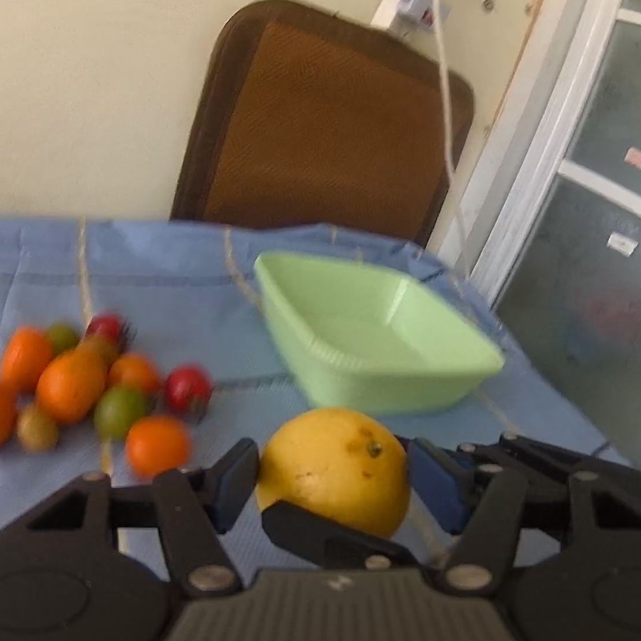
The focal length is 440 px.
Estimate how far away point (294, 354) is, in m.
0.294
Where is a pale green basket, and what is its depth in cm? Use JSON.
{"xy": [366, 339], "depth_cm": 39.9}
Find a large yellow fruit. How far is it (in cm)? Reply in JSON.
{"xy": [334, 462], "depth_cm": 13.2}
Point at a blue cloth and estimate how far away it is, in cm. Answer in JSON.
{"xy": [3, 276], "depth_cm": 28.9}
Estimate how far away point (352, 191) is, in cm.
52.3
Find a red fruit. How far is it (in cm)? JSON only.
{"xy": [188, 387], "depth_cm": 23.2}
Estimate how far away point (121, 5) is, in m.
0.274
